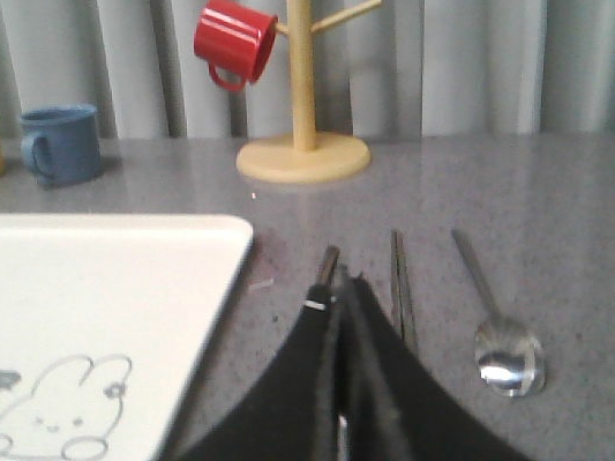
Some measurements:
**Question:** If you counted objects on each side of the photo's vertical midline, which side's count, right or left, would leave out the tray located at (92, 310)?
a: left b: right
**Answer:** b: right

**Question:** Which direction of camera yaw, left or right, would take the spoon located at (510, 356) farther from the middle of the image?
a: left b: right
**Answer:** a: left

